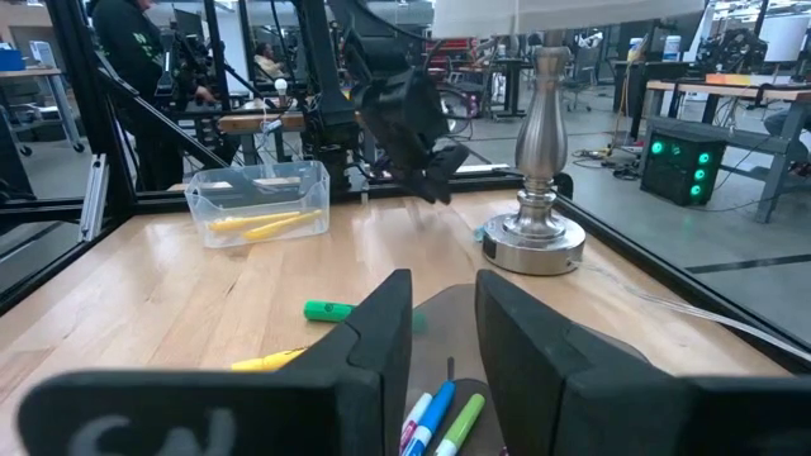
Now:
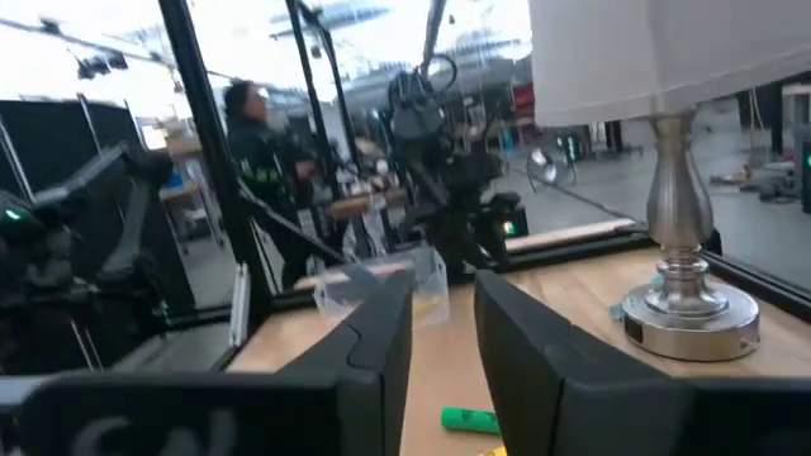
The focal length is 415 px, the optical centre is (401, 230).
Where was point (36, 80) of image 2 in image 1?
out of view
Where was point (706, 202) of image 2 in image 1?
[563, 139]
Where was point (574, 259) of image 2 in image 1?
[453, 191]
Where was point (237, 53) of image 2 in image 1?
out of view
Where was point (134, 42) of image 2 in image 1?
out of view
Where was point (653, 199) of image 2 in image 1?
[523, 133]
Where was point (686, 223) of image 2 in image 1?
[545, 156]
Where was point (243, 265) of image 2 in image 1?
[101, 156]
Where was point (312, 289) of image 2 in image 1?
[184, 190]
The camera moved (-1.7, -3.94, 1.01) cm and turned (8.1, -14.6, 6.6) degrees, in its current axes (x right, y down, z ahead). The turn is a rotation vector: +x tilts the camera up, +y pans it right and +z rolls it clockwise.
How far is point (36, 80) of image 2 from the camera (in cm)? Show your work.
In image 1: out of view, so can't triangulate
Depth ~ 355.4 cm
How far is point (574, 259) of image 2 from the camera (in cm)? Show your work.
In image 1: (453, 191)
Lens distortion: small
Without the rotation = (453, 191) rotated by (-8.1, 14.6, -6.6) degrees = (564, 237)
Parallax in y = 237 - 259 = -22 px
Pixels from centre = 237 - 230 = 7 px
Depth = (focal length * move down - pixels from centre * move ahead) / parallax = (415 * (-3.94) - 7 * 1.01) / (-22) = (-1635.1 - 7.07) / (-22) = -1642.17 / (-22) = 74.6 cm
